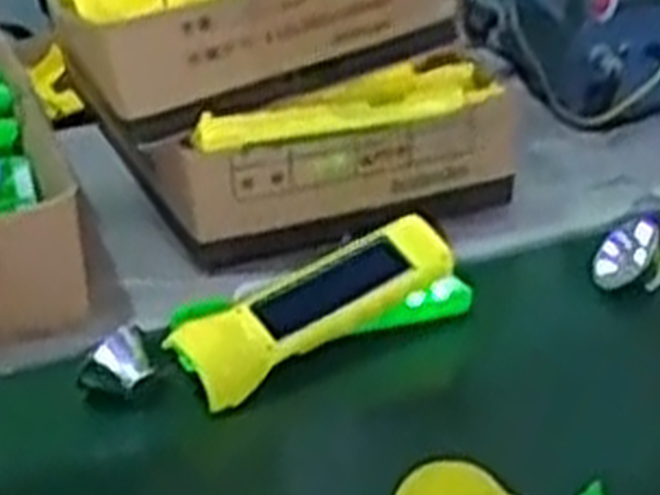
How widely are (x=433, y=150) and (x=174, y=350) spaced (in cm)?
21.5

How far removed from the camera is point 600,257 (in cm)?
84.3

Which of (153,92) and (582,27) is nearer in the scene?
(153,92)

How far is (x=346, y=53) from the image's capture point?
889 mm

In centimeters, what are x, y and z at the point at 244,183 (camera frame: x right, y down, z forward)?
(-5.0, -3.7, 86.3)

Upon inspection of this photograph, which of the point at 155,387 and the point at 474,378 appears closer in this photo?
the point at 155,387

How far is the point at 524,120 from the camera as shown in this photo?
3.451 feet

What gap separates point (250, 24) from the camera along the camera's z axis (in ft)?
2.731

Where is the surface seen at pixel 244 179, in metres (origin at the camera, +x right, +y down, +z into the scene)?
(-0.050, -0.040, 0.863)

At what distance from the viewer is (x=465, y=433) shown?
0.857 metres

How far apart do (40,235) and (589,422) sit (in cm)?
32.3

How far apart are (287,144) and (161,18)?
103 millimetres

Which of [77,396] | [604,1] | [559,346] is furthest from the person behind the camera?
[604,1]

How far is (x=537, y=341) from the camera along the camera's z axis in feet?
2.811

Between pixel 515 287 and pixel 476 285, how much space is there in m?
0.022

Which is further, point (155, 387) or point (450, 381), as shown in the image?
point (450, 381)

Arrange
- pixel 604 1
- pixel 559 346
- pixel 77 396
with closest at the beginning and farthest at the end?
pixel 77 396, pixel 559 346, pixel 604 1

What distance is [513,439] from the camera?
0.861 metres

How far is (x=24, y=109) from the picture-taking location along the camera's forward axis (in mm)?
1001

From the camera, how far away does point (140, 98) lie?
860mm

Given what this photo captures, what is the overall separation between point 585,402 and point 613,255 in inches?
3.31

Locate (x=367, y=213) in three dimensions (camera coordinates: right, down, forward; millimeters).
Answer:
(23, -20, 896)

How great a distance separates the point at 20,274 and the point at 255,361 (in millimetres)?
146
